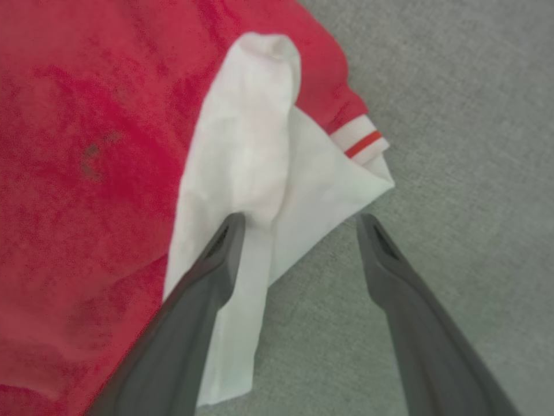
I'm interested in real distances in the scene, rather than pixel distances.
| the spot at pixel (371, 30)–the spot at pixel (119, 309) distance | 14.7 centimeters |
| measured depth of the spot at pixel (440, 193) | 11.3 centimeters |
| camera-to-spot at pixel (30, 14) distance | 10.0 centimeters |
